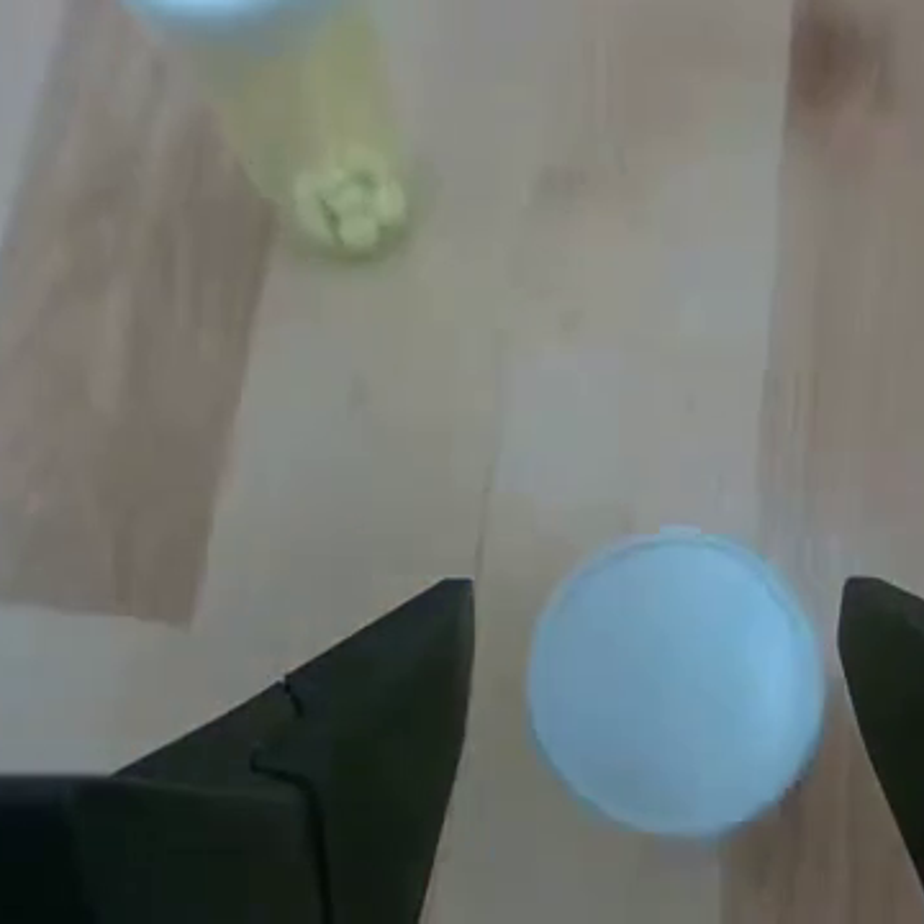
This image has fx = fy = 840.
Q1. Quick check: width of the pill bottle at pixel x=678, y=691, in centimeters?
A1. 2.8

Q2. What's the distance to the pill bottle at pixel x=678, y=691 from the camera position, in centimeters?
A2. 7.7

